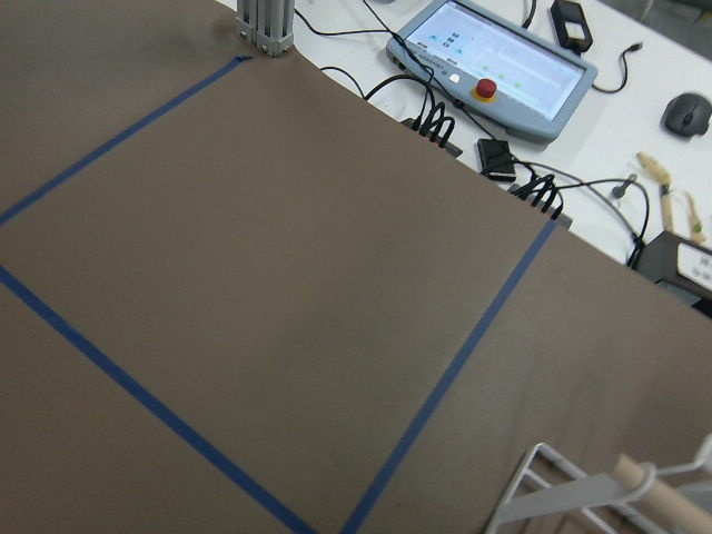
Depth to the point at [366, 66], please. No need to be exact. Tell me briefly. Looks like 80 cm.
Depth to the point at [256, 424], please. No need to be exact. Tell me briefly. Looks like 40 cm.
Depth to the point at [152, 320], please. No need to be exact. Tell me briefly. Looks like 43 cm.
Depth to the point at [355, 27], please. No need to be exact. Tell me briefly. Looks like 84 cm.
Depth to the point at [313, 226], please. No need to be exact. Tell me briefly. Looks like 50 cm.
